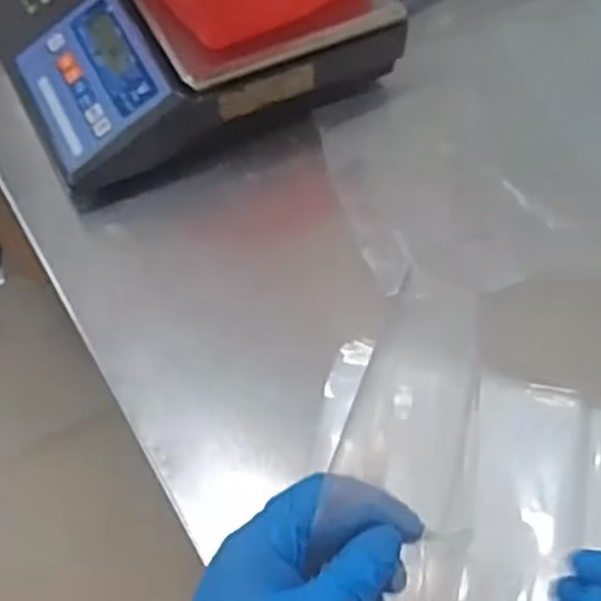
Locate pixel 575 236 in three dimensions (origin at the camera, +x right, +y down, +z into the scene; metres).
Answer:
(0.223, -0.049, 0.731)

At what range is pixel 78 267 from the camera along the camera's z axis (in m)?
0.724

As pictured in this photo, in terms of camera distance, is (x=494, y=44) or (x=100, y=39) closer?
(x=100, y=39)

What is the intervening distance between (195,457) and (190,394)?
5.9cm

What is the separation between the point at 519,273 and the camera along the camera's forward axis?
70.8 cm

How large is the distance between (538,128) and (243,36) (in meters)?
0.284

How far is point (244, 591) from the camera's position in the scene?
351 mm

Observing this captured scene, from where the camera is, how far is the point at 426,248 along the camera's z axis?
72.6 cm

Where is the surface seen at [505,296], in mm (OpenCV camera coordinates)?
(159, -1, 694)

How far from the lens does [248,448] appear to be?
2.093ft

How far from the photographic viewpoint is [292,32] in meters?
0.735

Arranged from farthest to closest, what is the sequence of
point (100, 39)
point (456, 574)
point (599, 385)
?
point (100, 39) > point (599, 385) > point (456, 574)

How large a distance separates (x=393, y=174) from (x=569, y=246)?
0.526 feet

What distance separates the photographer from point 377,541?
0.367 metres

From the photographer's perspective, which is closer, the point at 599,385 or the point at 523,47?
the point at 599,385

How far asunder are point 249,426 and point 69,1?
1.406 ft

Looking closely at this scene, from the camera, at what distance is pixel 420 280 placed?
2.314 feet

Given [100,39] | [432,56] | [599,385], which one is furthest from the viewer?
[432,56]

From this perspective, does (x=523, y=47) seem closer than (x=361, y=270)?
No

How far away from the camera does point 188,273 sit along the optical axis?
0.732 meters

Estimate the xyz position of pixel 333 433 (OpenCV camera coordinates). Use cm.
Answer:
(2.4, 9.9, 63.4)

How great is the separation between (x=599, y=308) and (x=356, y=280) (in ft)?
0.618

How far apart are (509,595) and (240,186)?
40.8 cm
